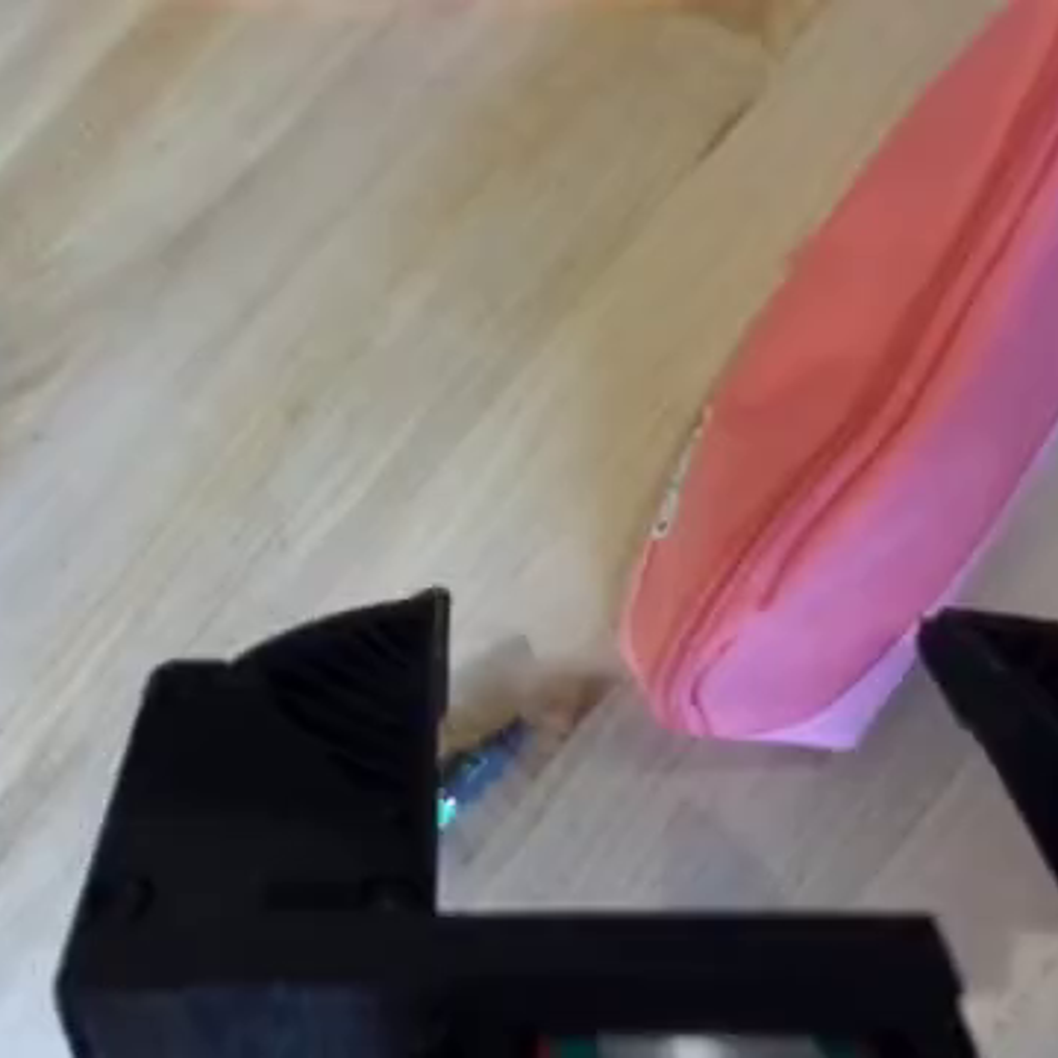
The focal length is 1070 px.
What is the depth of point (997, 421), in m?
0.26
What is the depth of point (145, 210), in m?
0.41
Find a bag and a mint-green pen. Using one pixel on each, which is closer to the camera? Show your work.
Bag: at (927, 383), depth ≈ 24.7 cm
Mint-green pen: at (480, 771), depth ≈ 32.7 cm
Comparison: 24.7 < 32.7
Answer: bag
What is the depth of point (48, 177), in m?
0.43
